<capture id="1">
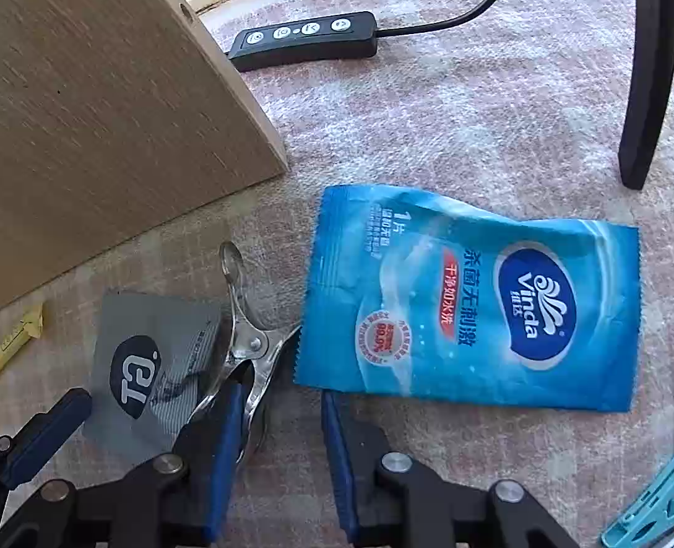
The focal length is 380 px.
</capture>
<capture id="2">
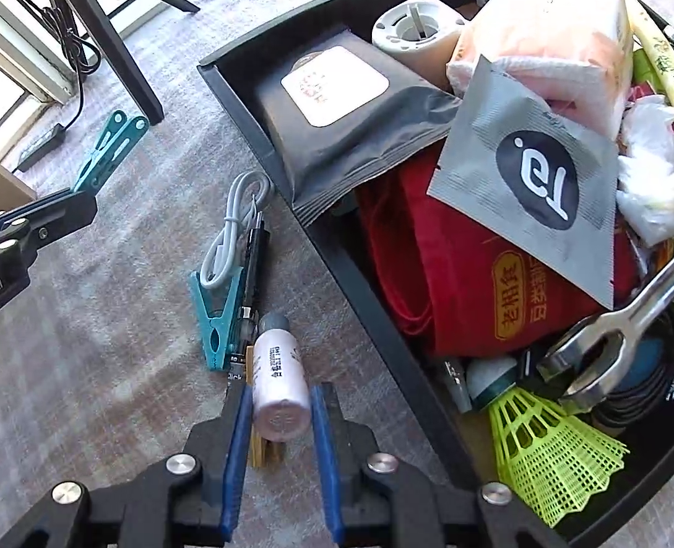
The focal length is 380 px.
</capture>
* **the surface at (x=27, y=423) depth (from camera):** 19.4 cm.
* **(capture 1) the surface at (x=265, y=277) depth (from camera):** 14.6 cm.
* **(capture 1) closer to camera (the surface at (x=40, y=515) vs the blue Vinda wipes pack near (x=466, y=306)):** The surface at (x=40, y=515).
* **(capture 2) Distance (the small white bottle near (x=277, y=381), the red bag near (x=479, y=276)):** 7.7 cm.
